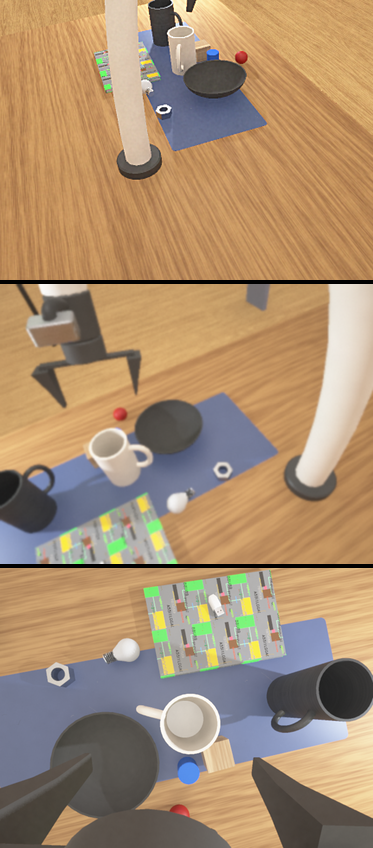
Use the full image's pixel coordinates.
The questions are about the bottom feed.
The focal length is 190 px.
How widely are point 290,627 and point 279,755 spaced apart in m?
0.224

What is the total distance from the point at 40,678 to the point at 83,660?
7.3 centimetres

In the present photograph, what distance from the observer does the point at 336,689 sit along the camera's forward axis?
0.888 ft

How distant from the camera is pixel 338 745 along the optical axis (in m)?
0.339

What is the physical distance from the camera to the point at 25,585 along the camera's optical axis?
0.304 metres

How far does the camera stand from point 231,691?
12.83 inches

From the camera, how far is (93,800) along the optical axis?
0.290 m

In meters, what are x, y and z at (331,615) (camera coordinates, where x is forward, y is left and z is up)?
(0.339, -0.256, 0.162)

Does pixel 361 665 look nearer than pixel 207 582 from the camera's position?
Yes

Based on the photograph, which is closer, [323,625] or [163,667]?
[163,667]

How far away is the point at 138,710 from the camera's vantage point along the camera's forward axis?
0.233 metres

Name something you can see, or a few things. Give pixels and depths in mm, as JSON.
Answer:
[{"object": "cube", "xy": [218, 755], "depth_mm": 282}, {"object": "mug", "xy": [187, 723], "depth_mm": 316}, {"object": "cylinder", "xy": [188, 770], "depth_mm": 284}, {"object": "nut", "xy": [54, 674], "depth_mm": 299}, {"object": "bulb", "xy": [123, 652], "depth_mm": 282}, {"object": "bowl", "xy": [112, 762], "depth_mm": 308}]

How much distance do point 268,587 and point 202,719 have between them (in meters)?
0.246

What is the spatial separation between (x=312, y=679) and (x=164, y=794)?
27.1 centimetres

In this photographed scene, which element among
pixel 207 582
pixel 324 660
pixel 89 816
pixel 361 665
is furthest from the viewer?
pixel 324 660

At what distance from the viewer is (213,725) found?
0.238 metres

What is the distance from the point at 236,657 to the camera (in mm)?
316

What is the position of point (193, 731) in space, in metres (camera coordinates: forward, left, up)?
(0.317, -0.012, -0.039)
